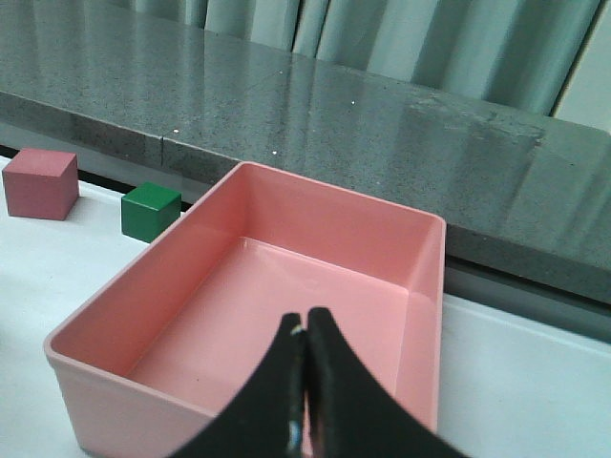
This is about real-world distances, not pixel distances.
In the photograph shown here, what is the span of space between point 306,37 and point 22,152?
0.71 meters

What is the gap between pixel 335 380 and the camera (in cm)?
8.1

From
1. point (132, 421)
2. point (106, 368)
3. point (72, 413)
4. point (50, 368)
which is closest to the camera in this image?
point (132, 421)

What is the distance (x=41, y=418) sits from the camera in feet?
1.14

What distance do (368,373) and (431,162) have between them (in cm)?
61.7

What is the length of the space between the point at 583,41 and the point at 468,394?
0.86 meters

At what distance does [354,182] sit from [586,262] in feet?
0.85

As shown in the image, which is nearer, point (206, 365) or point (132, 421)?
point (132, 421)

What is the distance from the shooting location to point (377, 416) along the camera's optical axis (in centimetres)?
7.0

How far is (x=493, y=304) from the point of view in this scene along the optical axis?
55.2 cm

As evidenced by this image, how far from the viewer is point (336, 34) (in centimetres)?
106.0

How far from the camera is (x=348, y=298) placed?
517 millimetres

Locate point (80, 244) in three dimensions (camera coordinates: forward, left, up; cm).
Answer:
(52.1, 24.4, -2.9)

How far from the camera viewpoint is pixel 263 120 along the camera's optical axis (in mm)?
683

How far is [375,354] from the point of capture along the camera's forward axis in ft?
1.49

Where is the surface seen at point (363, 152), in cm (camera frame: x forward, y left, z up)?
(65.4, -8.5, 9.2)

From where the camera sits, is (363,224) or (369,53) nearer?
(363,224)

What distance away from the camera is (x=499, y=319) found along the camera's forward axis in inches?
21.12

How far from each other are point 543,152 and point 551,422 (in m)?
0.52

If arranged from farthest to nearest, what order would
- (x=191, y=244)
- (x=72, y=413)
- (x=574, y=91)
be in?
(x=574, y=91) → (x=191, y=244) → (x=72, y=413)

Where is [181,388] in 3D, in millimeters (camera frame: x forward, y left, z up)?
(380, 97, -137)

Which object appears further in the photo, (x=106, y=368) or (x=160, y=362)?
(x=160, y=362)

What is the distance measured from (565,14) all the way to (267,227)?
803mm
